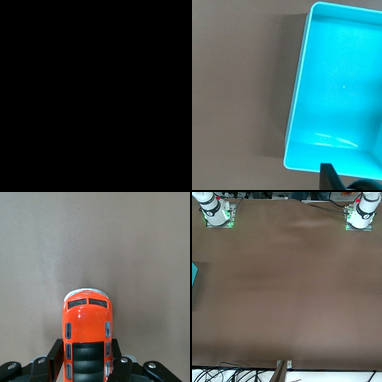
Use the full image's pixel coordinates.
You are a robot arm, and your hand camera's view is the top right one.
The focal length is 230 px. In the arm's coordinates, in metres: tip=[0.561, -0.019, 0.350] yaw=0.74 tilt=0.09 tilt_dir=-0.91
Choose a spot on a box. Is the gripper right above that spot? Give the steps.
Box: pixel (297, 91)
Spot straight below the gripper: (265, 79)
Gap right in the picture ≈ 0.062 m
Gap up in the picture ≈ -0.006 m
Picture right, in the arm's axes = (cos(yaw), sin(yaw)) = (cos(0.74), sin(0.74)) = (0.738, 0.674)
Picture up, in the arm's axes = (-sin(yaw), cos(yaw)) = (-0.674, 0.738)
Move = gap right × picture right + gap up × picture up = 0.062 × (0.738, 0.674) + (-0.006) × (-0.674, 0.738) = (0.050, 0.037) m
New position = tip + move = (0.561, -0.019) + (0.050, 0.037) = (0.611, 0.018) m
Length of the move = √(0.050² + 0.037²) = 0.062 m
Lined up (within 0.02 m)? 0.062 ≥ 0.02, so no
